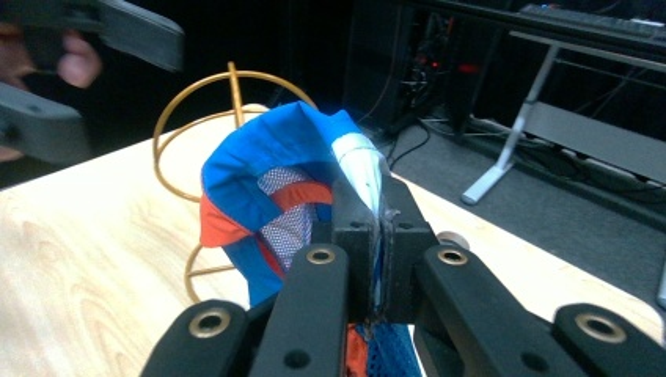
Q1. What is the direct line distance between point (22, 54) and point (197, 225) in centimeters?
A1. 33.6 cm

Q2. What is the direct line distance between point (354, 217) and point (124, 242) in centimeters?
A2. 46.9 cm

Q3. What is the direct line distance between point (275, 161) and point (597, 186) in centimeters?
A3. 207.8 cm

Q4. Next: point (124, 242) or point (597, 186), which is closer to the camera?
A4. point (124, 242)

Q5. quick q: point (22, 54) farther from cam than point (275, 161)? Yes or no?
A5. yes

